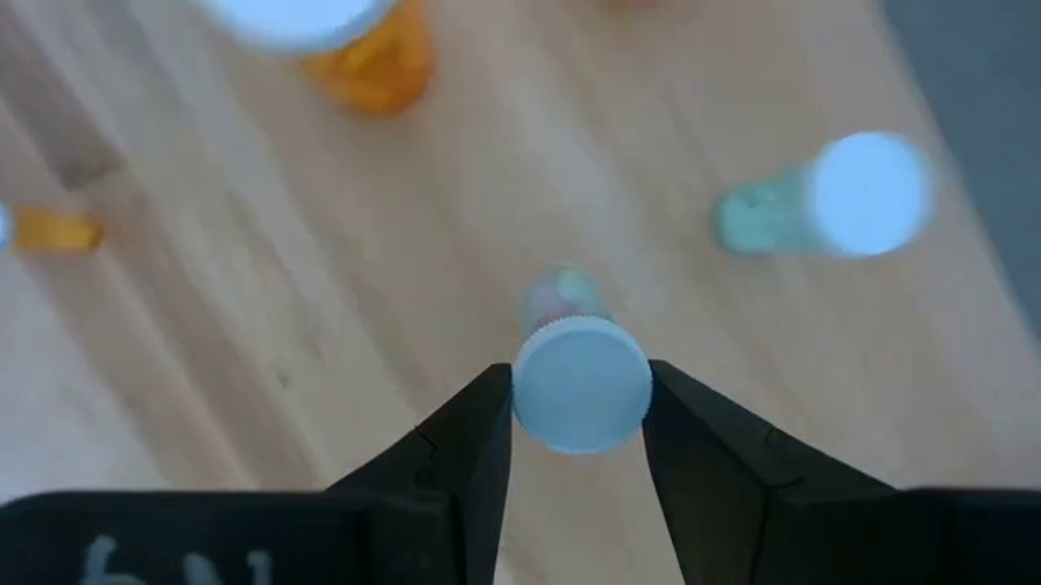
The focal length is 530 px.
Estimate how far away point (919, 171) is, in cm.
11.2
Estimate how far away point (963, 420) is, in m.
0.181
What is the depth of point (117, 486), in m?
0.316
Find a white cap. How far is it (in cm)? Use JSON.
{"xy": [583, 381], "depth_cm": 10.0}
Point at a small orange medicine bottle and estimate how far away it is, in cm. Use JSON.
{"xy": [316, 34], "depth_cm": 10.4}
